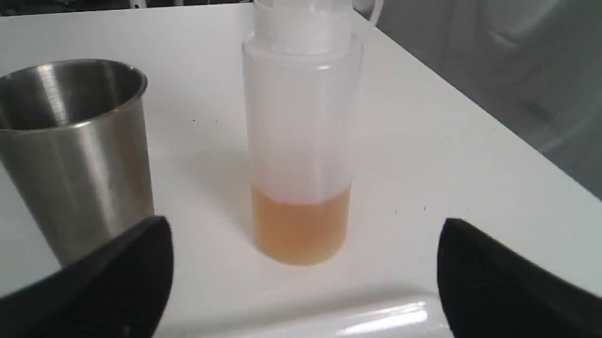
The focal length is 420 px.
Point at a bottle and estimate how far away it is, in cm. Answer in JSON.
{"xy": [302, 48], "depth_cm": 20.8}
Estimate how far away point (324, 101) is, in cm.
21.9
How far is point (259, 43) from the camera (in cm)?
21.6
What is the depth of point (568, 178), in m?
0.391
